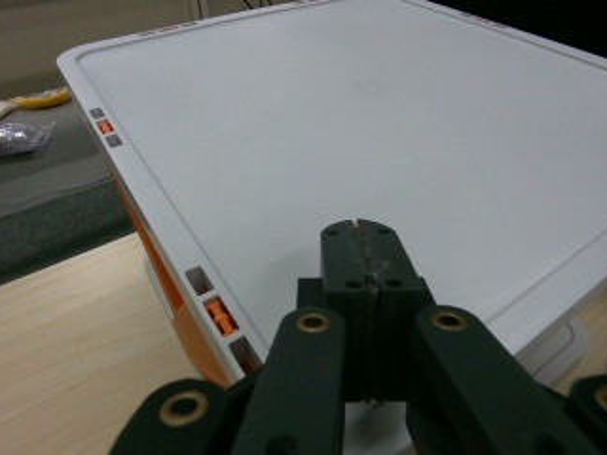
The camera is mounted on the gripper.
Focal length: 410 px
What is the depth value of the point at (532, 188)? about 14.0 centimetres
Report the point-to-point distance between the white box lid at pixel (414, 143) and the point at (594, 234). about 7.0 centimetres
The point at (353, 165): how much farther than the point at (342, 345)? about 8.8 centimetres
Is the white box lid at pixel (414, 143) nearer to the point the photo was taken from than the point at (594, 234)? Write 1 for yes and 0 for no. 0
Does the gap between the lens and the point at (386, 289) exceed 6 centimetres? Write 1 for yes and 0 for no. 1
Need depth of the point at (372, 165) from the camera. about 15.1 centimetres
